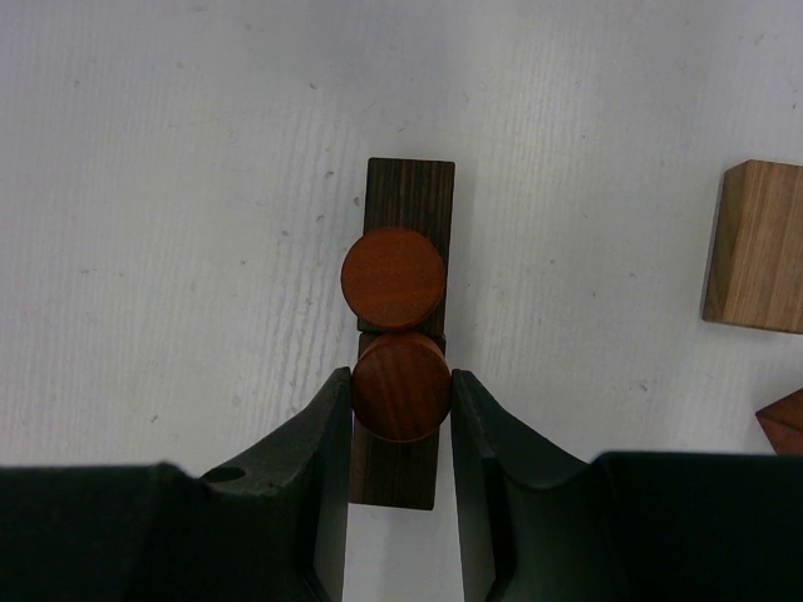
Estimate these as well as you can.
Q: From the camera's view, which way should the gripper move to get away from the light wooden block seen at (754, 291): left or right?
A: left
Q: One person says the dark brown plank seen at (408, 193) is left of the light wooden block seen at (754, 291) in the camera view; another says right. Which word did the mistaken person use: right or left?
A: right
